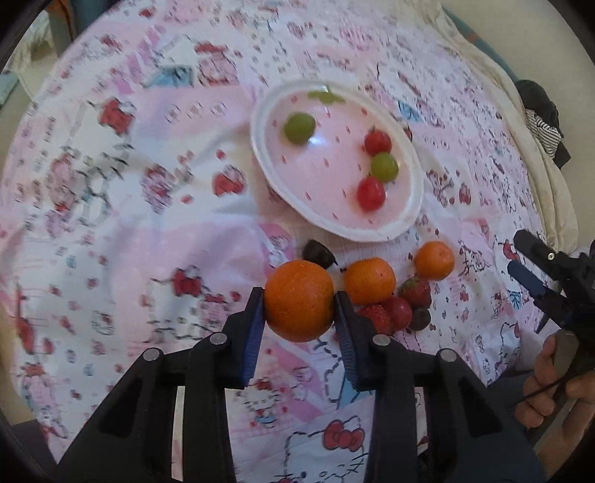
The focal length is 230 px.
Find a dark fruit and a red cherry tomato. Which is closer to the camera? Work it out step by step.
Dark fruit: pixel (422, 317), depth ≈ 18.3 cm
Red cherry tomato: pixel (370, 190), depth ≈ 20.7 cm
Depths: 18.3 < 20.7
Closer: dark fruit
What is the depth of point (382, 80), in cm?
28.4
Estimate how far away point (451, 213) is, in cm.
26.0
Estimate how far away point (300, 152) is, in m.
0.214
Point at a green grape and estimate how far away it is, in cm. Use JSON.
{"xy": [300, 125], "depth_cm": 19.7}
